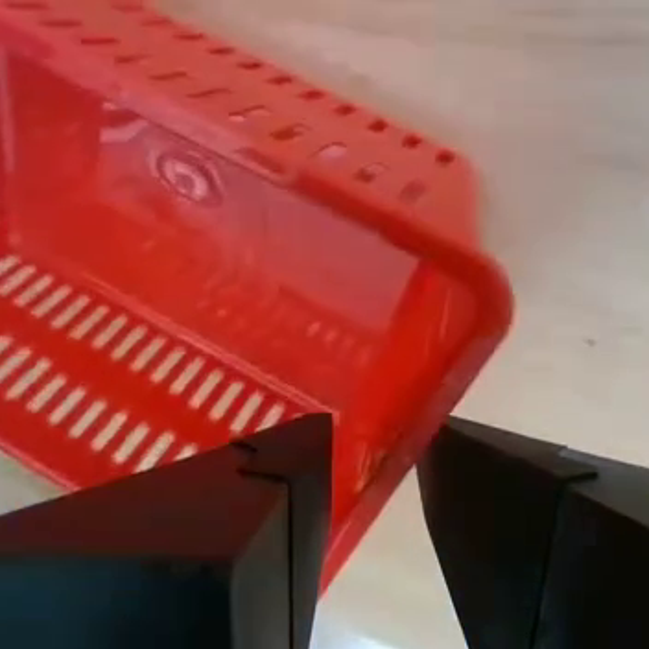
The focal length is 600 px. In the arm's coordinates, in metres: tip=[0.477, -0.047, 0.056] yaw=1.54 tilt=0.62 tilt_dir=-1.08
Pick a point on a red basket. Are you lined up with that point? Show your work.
Red basket: at (135, 247)
Spot straight below the gripper: (500, 272)
Error right in the image ≈ -0.107 m
Error up in the image ≈ -0.008 m (as if seen from straight overhead; perspective puts the point's pixel above the landing spot)
Image right, in the arm's axes = (cos(yaw), sin(yaw)) = (cos(1.54), sin(1.54)) = (0.031, 1.000)
Image up, in the arm's axes = (-sin(yaw), cos(yaw)) = (-1.000, 0.031)
Move = error right × image right + error up × image up = -0.107 × (0.031, 1.000) + (-0.008) × (-1.000, 0.031) = (0.005, -0.107) m
Target = tip + move = (0.477, -0.047) + (0.005, -0.107) = (0.482, -0.154) m
Length of the move = √(0.005² + (-0.107)²) = 0.107 m
Lined up (within 0.02 m)? 0.107 ≥ 0.02, so no
